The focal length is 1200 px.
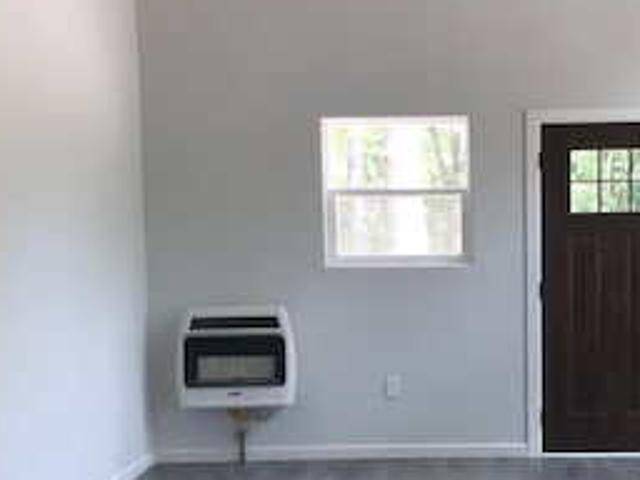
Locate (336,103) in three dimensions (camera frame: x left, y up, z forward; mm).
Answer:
(-112, 819, 7511)

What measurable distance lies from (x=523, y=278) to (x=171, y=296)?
218 cm

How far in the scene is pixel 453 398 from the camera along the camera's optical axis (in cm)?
742

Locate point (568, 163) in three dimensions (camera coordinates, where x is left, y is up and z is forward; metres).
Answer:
(-1.52, 0.47, 7.31)

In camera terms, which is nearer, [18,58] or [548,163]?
[18,58]

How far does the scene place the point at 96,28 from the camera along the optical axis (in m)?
6.86

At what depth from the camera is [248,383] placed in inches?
287

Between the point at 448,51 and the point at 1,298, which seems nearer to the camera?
the point at 1,298

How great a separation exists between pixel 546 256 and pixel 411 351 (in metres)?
1.02

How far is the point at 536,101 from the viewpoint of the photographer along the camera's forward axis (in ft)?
24.0

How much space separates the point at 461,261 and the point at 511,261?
1.04 feet

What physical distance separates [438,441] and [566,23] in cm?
267

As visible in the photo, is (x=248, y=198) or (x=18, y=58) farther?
(x=248, y=198)

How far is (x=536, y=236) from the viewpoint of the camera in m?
7.30

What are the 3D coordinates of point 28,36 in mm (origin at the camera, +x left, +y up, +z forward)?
(1284, 897, 5780)

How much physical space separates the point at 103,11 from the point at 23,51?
4.53 ft

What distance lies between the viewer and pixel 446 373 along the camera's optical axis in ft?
24.3

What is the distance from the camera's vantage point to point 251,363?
733 centimetres

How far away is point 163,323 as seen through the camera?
25.1ft

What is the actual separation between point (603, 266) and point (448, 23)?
1.74 m

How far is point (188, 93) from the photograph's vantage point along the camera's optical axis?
764 centimetres
